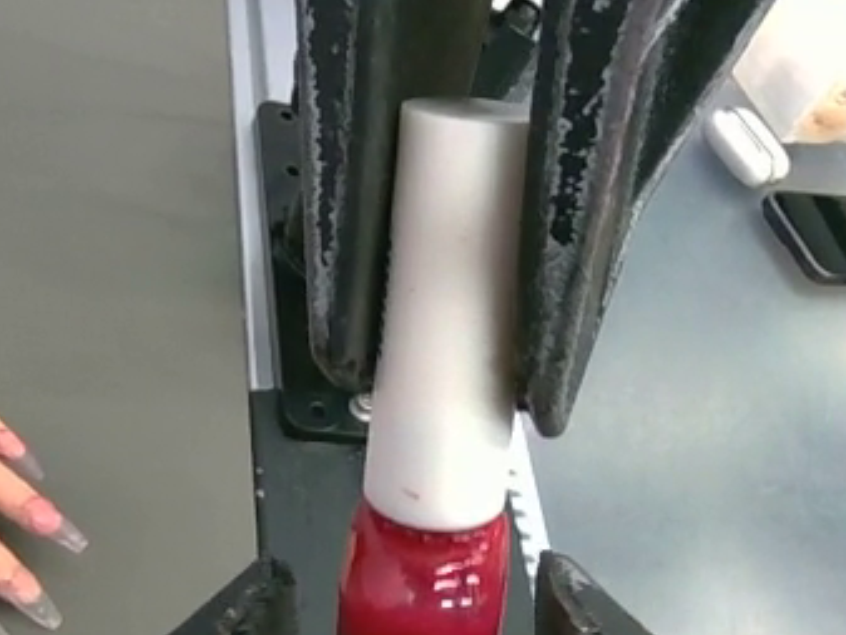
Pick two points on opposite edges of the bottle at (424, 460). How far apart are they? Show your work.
True size ≈ 1.5 cm
Edge pixels: (367, 453), (506, 471)
Size in pixels = √((506 − 367)² + (471 − 453)²) = 140 px
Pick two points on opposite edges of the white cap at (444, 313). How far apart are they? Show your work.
True size ≈ 1.3 cm
Edge pixels: (386, 308), (514, 321)
Size in pixels = √((514 − 386)² + (321 − 308)²) = 129 px
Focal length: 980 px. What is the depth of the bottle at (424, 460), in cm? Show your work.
Depth = focal length × true size ÷ size in pixels = 980 × 1.5 ÷ 140 = 10.5 cm
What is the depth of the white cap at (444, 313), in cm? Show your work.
Depth = focal length × true size ÷ size in pixels = 980 × 1.3 ÷ 129 = 9.9 cm
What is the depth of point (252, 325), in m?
0.428
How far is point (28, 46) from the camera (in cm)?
46.3
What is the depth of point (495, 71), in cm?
33.3
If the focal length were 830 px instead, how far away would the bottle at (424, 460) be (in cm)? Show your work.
Depth = focal length × true size ÷ size in pixels = 830 × 1.5 ÷ 140 = 8.9 cm
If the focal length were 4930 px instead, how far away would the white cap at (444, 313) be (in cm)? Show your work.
Depth = focal length × true size ÷ size in pixels = 4930 × 1.3 ÷ 129 = 49.7 cm
